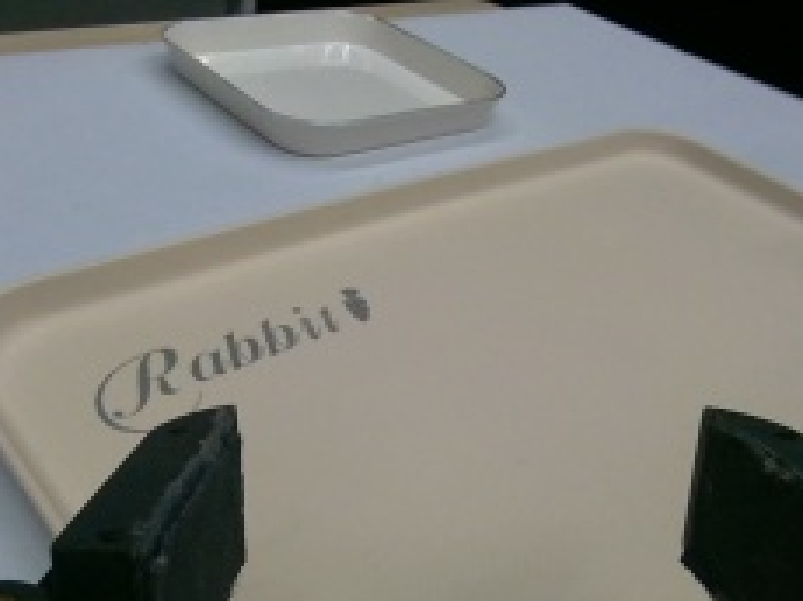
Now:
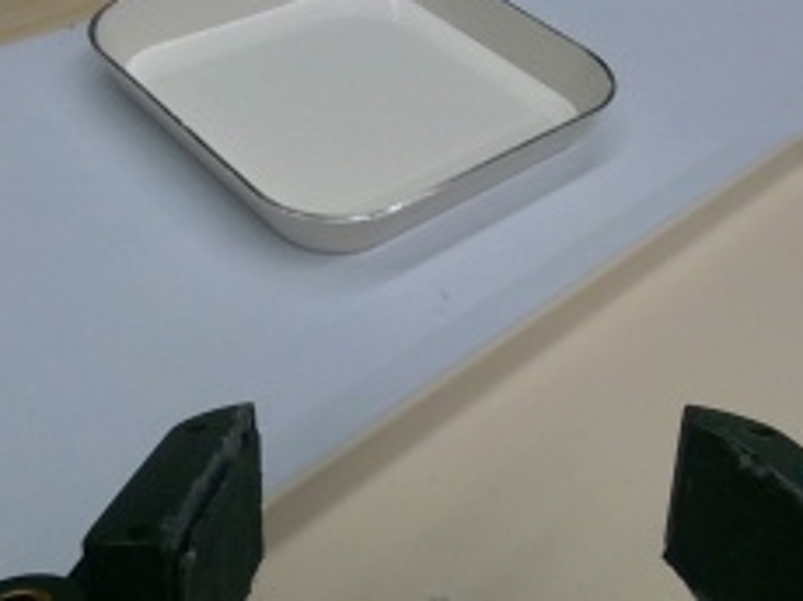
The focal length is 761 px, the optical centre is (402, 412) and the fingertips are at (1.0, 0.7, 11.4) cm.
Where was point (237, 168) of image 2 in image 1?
[250, 96]
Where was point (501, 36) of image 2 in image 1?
[430, 63]
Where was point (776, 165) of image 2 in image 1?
[608, 143]
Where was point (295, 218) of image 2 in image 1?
[286, 122]
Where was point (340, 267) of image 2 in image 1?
[314, 163]
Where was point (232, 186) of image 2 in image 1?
[245, 114]
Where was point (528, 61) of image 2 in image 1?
[445, 81]
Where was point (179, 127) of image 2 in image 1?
[215, 79]
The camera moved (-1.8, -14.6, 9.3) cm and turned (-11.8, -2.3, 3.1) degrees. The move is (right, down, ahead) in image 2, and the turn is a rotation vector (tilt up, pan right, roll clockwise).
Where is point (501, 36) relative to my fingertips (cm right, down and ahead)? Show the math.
Same point in image 1: (430, 63)
Lens distortion: small
Corrected for the turn = (430, 63) rotated by (11.8, 2.3, -3.1) degrees = (440, -153)
Parallax in y = -153 - 36 = -189 px
Pixels from centre = -153 - 412 = -565 px
Depth = (focal length * move down - pixels from centre * move ahead) / parallax = (761 * (-14.6) - (-565) * 9.3) / (-189) = (-11110.6 - (-5254.5)) / (-189) = -5856.1 / (-189) = 31.0 cm
Right of the camera = (x - centre x) * depth / focal length = (501 - 402) * 31.0 / 761 = 4.0 cm
Down from the camera = (y - centre y) * depth / focal length = (36 - 412) * 31.0 / 761 = -15.3 cm
From the fingertips = (right, down, depth) - fingertips = (4.0, -15.3, 31.0) - (1.0, 0.7, 11.4) = (3.0, -16.0, 19.6) cm
Between the fingers? no
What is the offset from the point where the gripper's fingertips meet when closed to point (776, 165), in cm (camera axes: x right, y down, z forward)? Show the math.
Same point in image 1: (608, 143)
Lens distortion: small
Corrected for the turn = (608, 143) rotated by (11.8, 2.3, -3.1) degrees = (644, -68)
Parallax in y = -68 - 165 = -233 px
Pixels from centre = -68 - 412 = -480 px
Depth = (focal length * move down - pixels from centre * move ahead) / parallax = (761 * (-14.6) - (-480) * 9.3) / (-233) = (-11110.6 - (-4464)) / (-233) = -6646.6 / (-233) = 28.5 cm
Right of the camera ≈ 14.2 cm
Down from the camera ≈ -9.3 cm
From the fingertips = (right, down, depth) - fingertips = (14.2, -9.3, 28.5) - (1.0, 0.7, 11.4) = (13.2, -10.0, 17.1) cm
Between the fingers? no
